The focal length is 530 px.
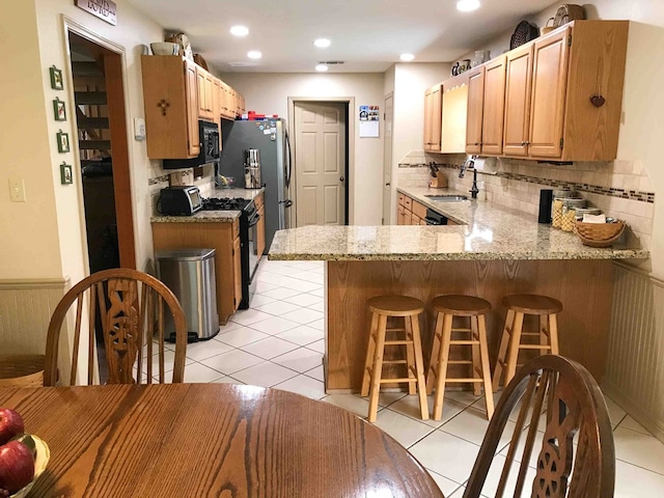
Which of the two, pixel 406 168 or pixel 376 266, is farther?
pixel 406 168

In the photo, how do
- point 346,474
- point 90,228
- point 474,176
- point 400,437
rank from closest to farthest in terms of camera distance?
point 346,474 < point 400,437 < point 90,228 < point 474,176

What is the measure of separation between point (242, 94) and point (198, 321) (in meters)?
4.17

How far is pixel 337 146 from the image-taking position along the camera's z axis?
24.7 ft

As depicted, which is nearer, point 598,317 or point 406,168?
point 598,317

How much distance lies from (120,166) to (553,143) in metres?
2.75

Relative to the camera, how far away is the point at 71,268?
9.03 feet

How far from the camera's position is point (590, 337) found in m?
3.03

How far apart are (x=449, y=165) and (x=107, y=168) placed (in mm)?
3812

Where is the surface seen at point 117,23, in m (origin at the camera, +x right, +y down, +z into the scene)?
(-1.40, -1.48, 3.45)

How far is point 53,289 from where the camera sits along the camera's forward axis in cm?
262

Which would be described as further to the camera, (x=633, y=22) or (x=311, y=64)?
(x=311, y=64)

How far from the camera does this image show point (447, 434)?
2.58 m

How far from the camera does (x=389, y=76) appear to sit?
6.61 metres

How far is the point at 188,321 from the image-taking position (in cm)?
378

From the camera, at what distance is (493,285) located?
2979 mm

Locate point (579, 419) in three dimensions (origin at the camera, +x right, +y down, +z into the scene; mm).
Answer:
(388, 268, 826)

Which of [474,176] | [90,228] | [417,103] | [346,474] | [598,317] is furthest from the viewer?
[417,103]

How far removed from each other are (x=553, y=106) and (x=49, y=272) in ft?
9.44

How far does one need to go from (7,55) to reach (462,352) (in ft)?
9.09

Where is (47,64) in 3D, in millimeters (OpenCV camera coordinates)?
(-1358, -878, 2510)

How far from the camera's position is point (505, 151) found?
3.78m

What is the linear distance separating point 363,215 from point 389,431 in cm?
489
